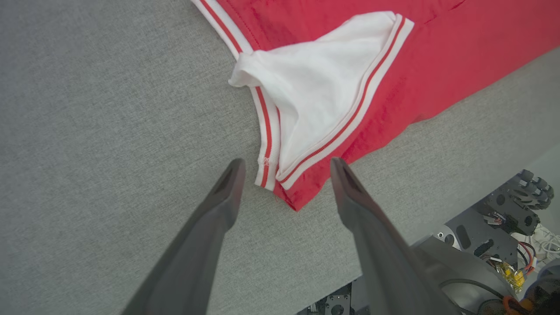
Query: Judging by depth only, is the surface at (x=403, y=170) nearer to the viewer than the surface at (x=384, y=81)?
Result: nope
Query: What depth does the camera see the surface at (x=445, y=85) at? Tell me briefly.
Result: Estimated at 18.7 cm.
Query: From the surface at (x=286, y=153), how far is the surface at (x=47, y=14)? Tell me briefly.
Result: Best guess: 21.1 cm.
Query: So is the surface at (x=280, y=113) further from the camera than 8 cm, would you say?
Result: yep
Query: What's the range from the camera to the surface at (x=394, y=162)? Tell me briefly.
Result: Depth: 19.6 cm.
Query: Estimate how far from the lens the surface at (x=286, y=153) is. Answer in a sentence.
Result: It's 15.7 cm away.
Query: Depth to the surface at (x=47, y=14), please. Answer in a sentence.
Result: It's 15.0 cm away.
Query: Report the point-to-point distance between the surface at (x=280, y=113) and the surface at (x=403, y=170). Tell me briefly.
Result: Close to 13.0 cm.
